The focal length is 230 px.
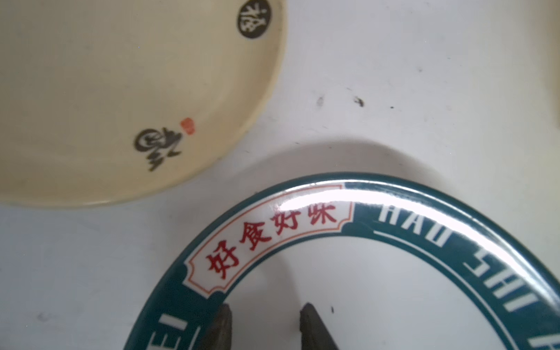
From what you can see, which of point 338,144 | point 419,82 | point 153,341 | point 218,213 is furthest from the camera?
point 419,82

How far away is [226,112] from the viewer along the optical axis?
0.096 meters

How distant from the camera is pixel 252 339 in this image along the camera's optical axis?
0.306 ft

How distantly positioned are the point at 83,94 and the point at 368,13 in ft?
0.482

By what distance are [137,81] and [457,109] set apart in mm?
176

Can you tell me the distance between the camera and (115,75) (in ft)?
0.297

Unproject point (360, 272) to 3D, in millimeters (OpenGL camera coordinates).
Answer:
(35, -40, -105)

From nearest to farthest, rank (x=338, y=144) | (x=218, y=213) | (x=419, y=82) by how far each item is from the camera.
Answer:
1. (x=218, y=213)
2. (x=338, y=144)
3. (x=419, y=82)

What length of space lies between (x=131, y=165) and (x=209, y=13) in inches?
2.77

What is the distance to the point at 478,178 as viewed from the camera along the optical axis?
0.151m

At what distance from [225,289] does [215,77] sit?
8.2 cm

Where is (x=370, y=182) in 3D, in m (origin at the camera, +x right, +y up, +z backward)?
(0.038, -0.003, -0.102)

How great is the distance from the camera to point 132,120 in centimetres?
9.0

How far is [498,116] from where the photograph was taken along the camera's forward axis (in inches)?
6.42

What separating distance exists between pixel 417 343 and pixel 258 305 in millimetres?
74

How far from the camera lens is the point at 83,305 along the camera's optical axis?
8.1cm

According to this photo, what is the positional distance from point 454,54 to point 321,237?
14.4cm

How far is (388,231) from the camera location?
0.348ft

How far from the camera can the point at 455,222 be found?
10.6cm

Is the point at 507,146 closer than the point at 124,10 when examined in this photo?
No

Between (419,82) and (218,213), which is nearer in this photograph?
(218,213)

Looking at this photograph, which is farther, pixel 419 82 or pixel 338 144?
pixel 419 82

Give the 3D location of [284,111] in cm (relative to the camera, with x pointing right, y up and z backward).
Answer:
(0.2, 2.8, -11.5)
